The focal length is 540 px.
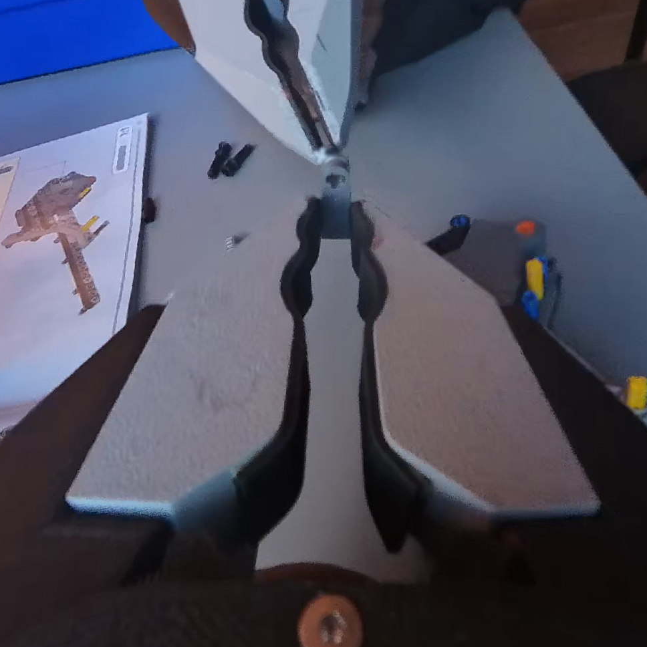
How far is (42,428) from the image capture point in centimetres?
7.7

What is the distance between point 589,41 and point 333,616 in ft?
5.859

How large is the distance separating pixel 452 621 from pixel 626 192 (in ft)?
0.749

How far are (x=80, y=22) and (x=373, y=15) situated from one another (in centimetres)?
23.3

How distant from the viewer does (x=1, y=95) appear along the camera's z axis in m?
0.389

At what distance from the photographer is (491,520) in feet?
0.217

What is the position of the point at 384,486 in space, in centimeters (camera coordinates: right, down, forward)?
(0.9, 2.1, 7.6)

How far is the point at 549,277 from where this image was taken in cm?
18.8

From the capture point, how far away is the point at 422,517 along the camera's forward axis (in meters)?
0.074

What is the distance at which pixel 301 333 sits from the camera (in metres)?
0.096

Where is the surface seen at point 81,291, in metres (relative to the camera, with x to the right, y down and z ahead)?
(-0.112, -0.018, 0.255)

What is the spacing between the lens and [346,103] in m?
0.150

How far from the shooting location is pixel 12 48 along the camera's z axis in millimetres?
371
